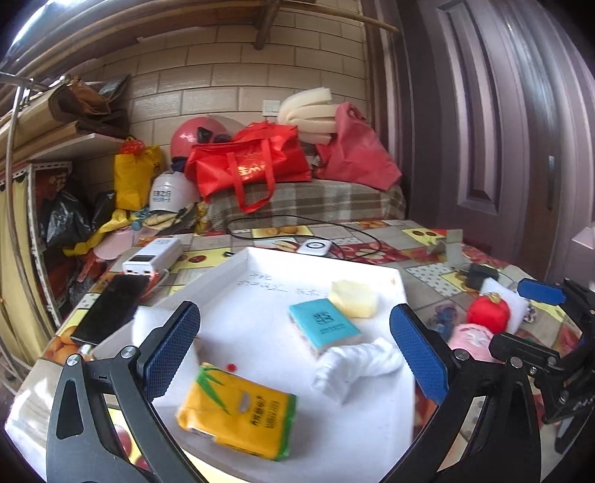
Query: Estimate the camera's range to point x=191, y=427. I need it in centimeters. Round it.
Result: around 9 cm
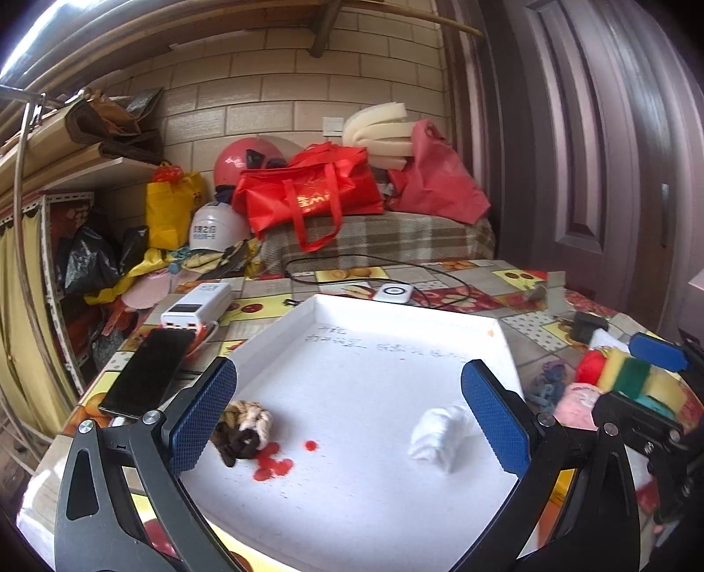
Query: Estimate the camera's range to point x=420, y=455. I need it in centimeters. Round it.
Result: around 14 cm
